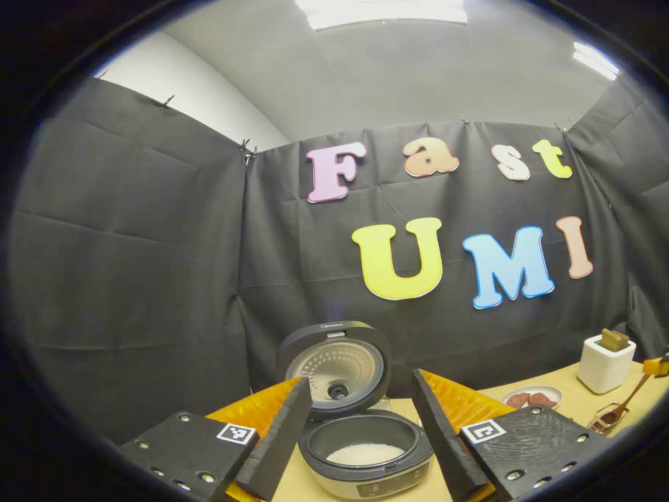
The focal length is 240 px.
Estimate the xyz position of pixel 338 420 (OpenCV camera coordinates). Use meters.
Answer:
(-0.004, 0.388, 0.362)

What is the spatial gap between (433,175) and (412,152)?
0.597 ft

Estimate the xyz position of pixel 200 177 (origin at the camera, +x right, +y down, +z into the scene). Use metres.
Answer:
(-0.617, -0.380, 0.910)

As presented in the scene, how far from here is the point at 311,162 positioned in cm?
110.8

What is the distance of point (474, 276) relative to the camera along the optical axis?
29.87 inches

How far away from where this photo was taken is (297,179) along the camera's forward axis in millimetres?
1098

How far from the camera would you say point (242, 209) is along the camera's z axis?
1.132 m

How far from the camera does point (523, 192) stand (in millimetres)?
769

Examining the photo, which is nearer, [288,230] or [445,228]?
[445,228]

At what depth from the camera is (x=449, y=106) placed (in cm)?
204.3

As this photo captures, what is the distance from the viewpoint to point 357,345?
40.5 centimetres

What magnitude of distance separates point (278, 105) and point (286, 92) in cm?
25.6

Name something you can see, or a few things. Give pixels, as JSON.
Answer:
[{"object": "round rice cooker", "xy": [365, 452]}]

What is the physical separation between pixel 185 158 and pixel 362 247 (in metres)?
0.904

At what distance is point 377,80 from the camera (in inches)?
73.76

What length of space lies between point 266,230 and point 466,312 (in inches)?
36.18

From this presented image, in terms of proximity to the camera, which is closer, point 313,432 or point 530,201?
point 313,432

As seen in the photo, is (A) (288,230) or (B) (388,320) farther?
(A) (288,230)
